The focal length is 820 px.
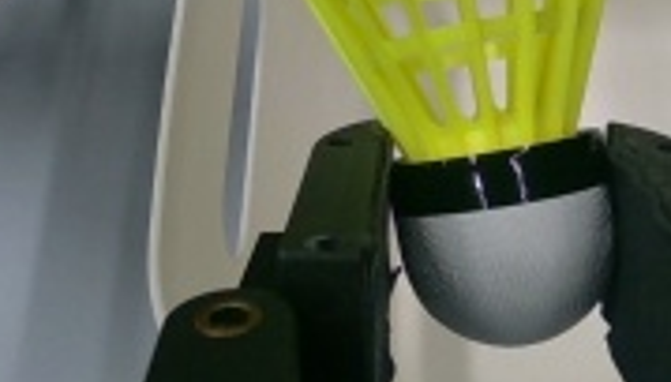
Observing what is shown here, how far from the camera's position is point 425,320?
283 mm

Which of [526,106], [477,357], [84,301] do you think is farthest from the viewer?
[84,301]

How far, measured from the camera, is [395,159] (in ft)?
0.312

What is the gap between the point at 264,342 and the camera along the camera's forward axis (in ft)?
0.217

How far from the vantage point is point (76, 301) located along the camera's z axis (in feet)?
1.000

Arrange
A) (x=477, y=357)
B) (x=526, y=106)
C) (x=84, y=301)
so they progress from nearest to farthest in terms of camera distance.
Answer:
1. (x=526, y=106)
2. (x=477, y=357)
3. (x=84, y=301)

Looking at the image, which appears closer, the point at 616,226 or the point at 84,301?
the point at 616,226

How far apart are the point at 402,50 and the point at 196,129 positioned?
0.319ft

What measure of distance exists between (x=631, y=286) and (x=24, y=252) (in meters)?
0.271

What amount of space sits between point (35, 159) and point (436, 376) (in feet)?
0.573

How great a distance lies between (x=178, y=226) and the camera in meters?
0.159

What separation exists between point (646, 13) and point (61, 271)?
244 millimetres

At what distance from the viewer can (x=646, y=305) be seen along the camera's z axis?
81 millimetres

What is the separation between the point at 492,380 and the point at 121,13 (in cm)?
21.1

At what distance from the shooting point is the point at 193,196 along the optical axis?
0.170m

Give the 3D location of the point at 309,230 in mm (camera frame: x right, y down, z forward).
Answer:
(-2, 4, 78)

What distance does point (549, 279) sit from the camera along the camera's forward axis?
8.6 centimetres

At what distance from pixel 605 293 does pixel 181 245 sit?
9.1 cm

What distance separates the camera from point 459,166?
8.6cm

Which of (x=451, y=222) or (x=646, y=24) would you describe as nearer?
(x=451, y=222)

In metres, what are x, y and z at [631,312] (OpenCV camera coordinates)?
(0.032, 0.013, 0.085)

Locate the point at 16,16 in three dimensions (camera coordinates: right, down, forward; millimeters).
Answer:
(-133, -74, 350)
